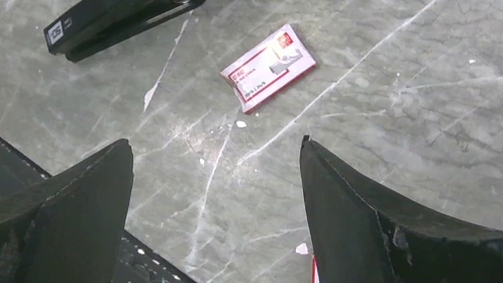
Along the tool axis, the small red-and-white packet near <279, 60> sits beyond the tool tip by 13cm.
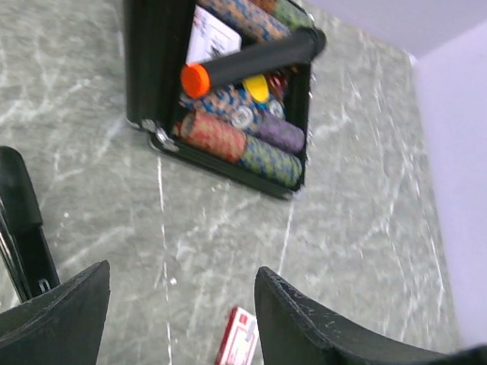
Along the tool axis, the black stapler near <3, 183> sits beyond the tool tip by 11cm.
